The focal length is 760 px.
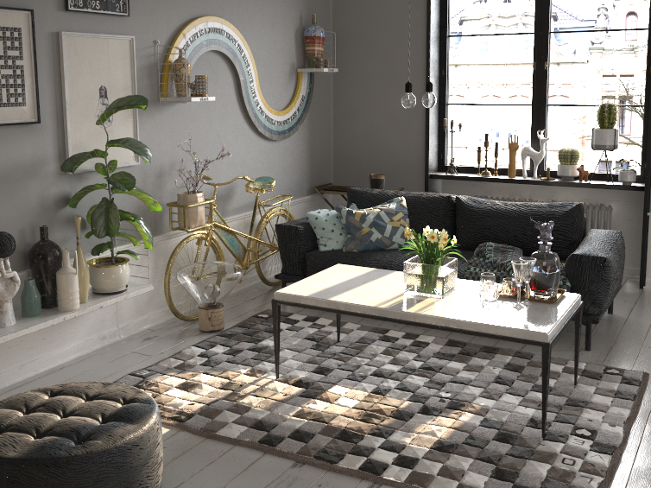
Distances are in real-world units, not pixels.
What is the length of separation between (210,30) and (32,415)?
126 inches

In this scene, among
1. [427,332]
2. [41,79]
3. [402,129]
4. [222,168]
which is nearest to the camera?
[41,79]

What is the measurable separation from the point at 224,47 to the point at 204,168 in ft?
2.93

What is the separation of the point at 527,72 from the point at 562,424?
34939 mm

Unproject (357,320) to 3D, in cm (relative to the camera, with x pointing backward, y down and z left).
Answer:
(-524, 51, -21)

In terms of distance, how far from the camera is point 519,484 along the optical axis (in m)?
3.09

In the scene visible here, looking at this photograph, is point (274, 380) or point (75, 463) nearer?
point (75, 463)

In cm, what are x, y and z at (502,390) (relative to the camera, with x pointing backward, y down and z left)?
(-401, 76, -91)

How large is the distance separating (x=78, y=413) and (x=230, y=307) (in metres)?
2.54

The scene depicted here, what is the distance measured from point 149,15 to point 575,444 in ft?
11.6

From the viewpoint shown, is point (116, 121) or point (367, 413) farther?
point (116, 121)

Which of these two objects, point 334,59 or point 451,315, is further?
point 334,59

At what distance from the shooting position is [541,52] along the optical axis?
244 inches

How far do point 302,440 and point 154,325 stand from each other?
6.52 feet

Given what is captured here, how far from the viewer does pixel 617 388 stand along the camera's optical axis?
4034mm

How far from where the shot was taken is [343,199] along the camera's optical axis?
7131 millimetres

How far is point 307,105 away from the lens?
6566mm

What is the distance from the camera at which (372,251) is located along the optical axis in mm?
5416

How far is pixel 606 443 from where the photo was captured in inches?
135

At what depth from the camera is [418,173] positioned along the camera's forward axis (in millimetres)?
6714

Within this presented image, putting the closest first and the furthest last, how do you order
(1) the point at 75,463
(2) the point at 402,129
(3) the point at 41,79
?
(1) the point at 75,463, (3) the point at 41,79, (2) the point at 402,129

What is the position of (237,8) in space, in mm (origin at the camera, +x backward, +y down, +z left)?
(-5615, -1763, 656)

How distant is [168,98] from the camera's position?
16.2 feet
